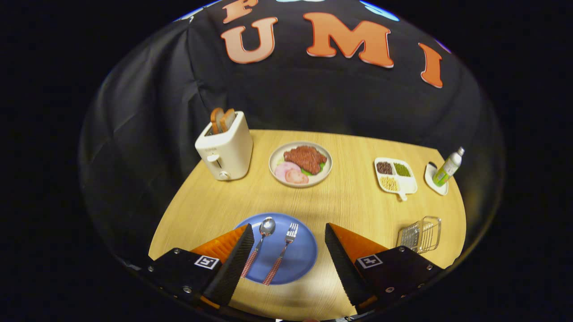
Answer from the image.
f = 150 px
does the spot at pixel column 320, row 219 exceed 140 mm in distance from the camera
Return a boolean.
True
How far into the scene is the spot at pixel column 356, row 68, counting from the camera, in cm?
39.3 cm
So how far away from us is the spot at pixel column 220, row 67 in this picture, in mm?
505 mm
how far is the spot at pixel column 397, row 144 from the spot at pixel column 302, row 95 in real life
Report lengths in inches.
19.8 in
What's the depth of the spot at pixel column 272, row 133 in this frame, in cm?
67.2 cm
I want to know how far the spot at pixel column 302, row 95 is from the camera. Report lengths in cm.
56.3 cm
